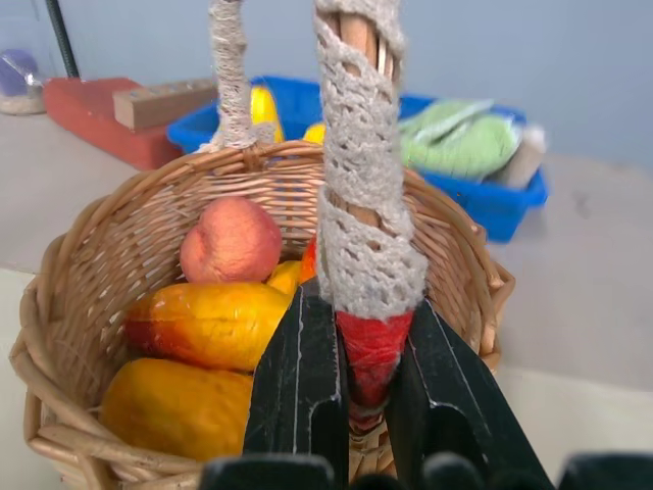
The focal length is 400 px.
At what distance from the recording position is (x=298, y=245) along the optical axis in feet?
0.950

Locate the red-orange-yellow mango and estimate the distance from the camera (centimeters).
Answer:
[208, 323], 20.2 centimeters

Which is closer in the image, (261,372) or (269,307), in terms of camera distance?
(261,372)

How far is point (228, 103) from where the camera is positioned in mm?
246

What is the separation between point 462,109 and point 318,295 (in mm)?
399

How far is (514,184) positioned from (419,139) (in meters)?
0.098

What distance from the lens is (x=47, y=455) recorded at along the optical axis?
0.113m

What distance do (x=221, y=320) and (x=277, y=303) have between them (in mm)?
32

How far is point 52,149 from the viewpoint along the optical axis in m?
0.512

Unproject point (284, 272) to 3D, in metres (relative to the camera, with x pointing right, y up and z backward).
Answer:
(-0.024, -0.017, -0.255)

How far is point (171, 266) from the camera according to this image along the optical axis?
24.8cm

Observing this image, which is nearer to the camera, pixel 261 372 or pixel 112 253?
pixel 261 372

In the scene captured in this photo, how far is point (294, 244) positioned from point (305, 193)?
0.122 feet

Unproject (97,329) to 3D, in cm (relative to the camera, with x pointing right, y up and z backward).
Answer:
(-10.5, -3.9, -18.7)

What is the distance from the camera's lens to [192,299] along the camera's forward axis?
0.690 ft

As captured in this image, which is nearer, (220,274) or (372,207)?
(372,207)

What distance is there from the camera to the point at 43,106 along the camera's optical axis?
60.7 cm

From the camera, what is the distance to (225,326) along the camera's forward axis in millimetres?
200
